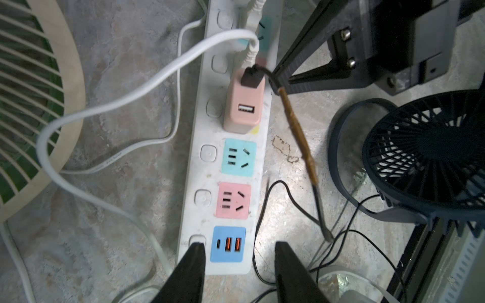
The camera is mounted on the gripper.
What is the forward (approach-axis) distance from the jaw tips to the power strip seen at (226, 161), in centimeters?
Approx. 8.6cm

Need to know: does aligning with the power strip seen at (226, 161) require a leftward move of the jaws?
Yep

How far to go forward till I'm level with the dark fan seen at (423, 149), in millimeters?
Approx. 90mm

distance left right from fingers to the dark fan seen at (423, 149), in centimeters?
Right: 18.3cm

